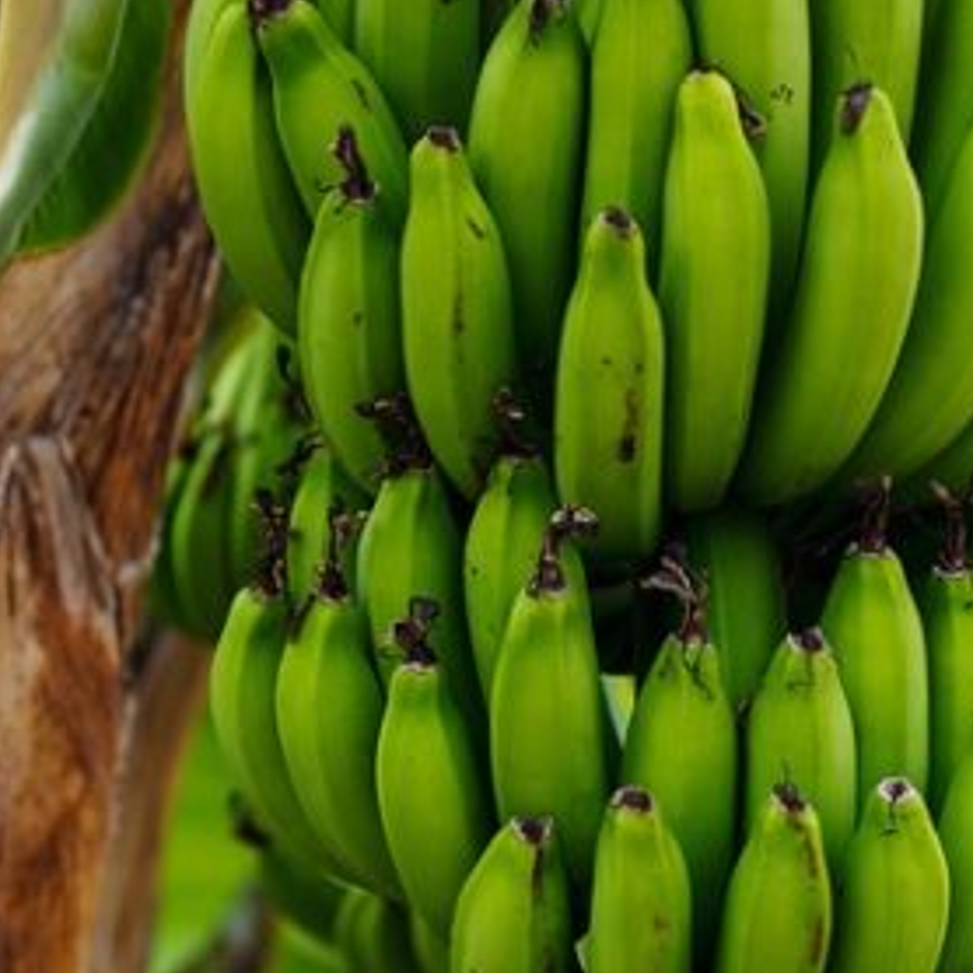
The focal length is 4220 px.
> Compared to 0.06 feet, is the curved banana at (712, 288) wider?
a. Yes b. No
a. Yes
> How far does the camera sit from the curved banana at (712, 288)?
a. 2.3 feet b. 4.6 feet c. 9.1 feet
b. 4.6 feet
